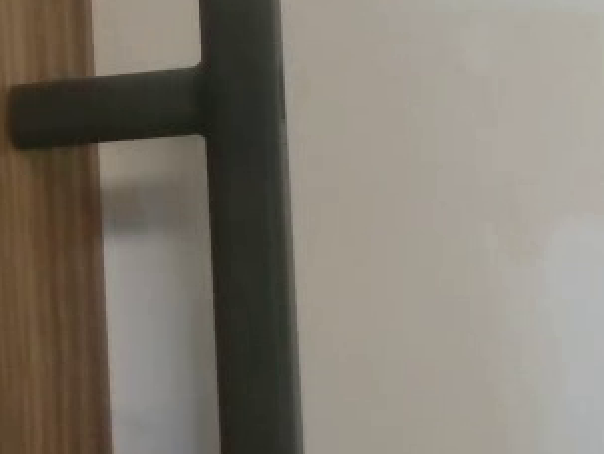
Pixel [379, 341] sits 29 centimeters from the camera.
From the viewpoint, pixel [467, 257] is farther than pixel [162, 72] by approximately 5 centimeters.
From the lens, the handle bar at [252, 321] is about 23 centimeters away.
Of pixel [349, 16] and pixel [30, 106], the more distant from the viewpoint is pixel [349, 16].
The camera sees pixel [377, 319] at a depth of 29 centimeters.
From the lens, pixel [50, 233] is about 26 centimeters away.
